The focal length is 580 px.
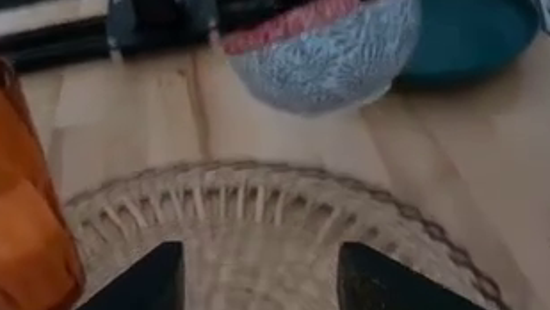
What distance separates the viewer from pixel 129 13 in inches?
25.53

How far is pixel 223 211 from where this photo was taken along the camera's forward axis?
0.423 m

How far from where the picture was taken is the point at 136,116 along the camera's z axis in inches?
21.13

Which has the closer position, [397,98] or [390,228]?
[390,228]

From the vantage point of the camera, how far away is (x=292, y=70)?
0.324m

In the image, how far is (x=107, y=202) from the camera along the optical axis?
44.3cm

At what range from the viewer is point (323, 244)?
15.33 inches

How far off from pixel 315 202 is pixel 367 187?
0.039 m

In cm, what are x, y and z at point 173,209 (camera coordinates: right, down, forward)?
(-7.7, 4.1, 43.0)

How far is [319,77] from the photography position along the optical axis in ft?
1.064

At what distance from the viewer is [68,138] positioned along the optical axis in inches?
20.58

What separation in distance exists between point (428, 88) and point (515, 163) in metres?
0.113

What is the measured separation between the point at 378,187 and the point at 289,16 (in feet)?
0.511

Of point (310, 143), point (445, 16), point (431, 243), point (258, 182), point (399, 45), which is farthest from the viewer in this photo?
point (445, 16)

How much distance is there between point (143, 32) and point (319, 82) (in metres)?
0.348

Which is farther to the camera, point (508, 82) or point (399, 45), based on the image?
point (508, 82)

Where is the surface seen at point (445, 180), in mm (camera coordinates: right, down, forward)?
(123, 19, 432)

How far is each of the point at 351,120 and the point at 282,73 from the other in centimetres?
18.3

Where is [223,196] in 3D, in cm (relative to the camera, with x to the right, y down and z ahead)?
(-4.0, 3.2, 43.4)

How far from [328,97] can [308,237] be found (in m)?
0.109

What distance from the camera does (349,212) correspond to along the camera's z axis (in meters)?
0.408

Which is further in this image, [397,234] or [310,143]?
[310,143]

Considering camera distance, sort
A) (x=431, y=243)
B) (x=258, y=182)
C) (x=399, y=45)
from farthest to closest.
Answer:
(x=258, y=182), (x=431, y=243), (x=399, y=45)
